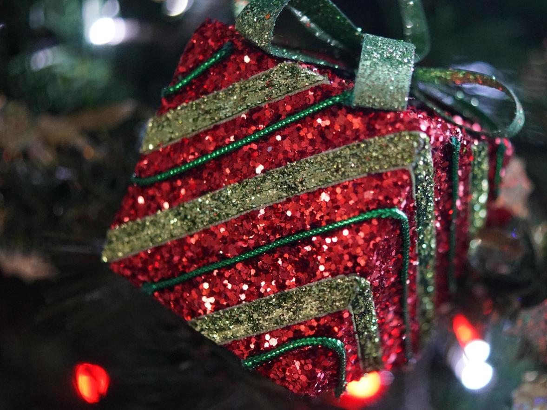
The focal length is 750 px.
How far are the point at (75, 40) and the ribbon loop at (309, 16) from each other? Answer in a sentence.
My estimate is 107mm.
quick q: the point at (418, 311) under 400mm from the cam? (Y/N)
Y
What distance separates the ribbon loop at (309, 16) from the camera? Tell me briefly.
Depth: 174mm.
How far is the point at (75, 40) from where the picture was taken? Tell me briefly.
About 244mm from the camera.
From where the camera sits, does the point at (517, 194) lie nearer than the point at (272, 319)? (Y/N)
N
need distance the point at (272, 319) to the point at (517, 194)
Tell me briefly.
88mm or so.
